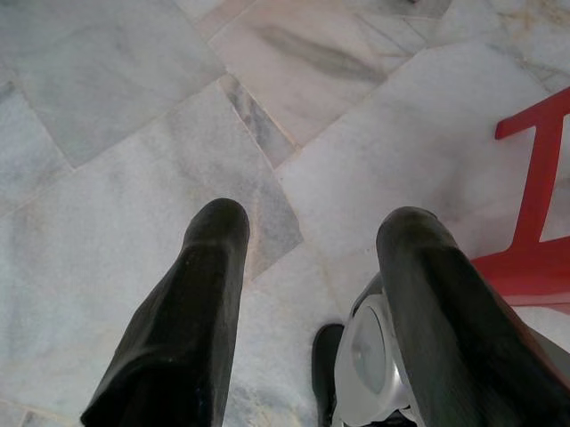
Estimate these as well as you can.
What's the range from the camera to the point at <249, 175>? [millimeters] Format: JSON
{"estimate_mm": 614}

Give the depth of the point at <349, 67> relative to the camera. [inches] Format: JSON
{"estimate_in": 26.4}

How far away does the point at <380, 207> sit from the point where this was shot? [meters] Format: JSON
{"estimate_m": 0.611}

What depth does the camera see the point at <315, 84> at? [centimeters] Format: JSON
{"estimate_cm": 65.8}

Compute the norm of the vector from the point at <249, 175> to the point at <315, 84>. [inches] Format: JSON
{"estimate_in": 8.4}

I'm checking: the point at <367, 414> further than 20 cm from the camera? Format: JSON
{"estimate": true}

